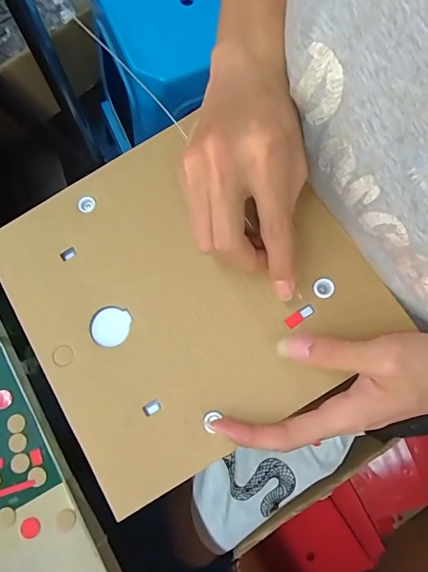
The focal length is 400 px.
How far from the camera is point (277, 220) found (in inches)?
8.74

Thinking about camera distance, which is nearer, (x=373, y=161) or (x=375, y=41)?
(x=375, y=41)

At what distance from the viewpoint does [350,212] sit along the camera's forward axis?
244 millimetres

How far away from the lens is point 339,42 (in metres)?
0.19

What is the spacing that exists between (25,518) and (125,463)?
0.368ft

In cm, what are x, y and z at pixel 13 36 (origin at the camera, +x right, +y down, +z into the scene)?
(-46.6, -57.5, 95.7)

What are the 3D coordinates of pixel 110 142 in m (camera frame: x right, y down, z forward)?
(-0.303, -0.419, 1.199)

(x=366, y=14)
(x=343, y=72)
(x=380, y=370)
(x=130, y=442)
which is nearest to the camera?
(x=366, y=14)

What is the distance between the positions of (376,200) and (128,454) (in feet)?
0.67

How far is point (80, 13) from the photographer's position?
908 mm

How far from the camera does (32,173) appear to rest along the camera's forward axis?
1.06m

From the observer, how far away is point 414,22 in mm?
153

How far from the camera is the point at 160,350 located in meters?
0.27

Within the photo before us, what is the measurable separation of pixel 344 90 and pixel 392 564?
979 mm

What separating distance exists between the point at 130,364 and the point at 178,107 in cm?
60.4

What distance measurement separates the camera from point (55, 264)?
0.948ft

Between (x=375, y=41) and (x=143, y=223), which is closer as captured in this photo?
(x=375, y=41)

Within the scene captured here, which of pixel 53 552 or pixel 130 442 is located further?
pixel 53 552

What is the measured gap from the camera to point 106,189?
0.30 metres

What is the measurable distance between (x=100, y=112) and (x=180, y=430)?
1043 millimetres

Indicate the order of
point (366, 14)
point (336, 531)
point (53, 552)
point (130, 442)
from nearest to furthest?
1. point (366, 14)
2. point (130, 442)
3. point (53, 552)
4. point (336, 531)

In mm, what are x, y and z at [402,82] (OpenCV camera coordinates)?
(76, -82, 167)

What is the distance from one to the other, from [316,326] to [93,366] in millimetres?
149
